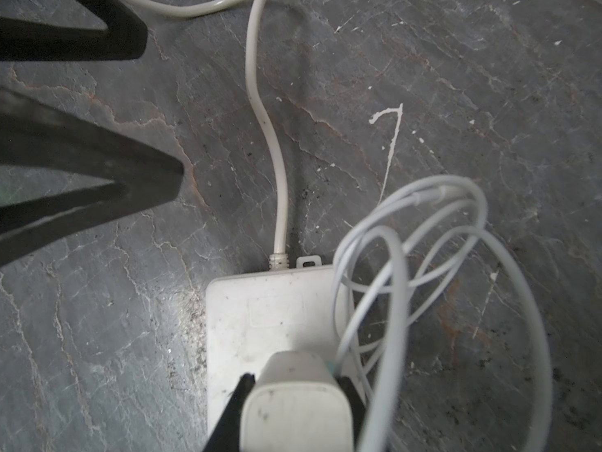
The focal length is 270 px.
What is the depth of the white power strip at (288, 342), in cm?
13.8
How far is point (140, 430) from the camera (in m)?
0.165
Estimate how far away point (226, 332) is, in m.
0.142
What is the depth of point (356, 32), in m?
0.204
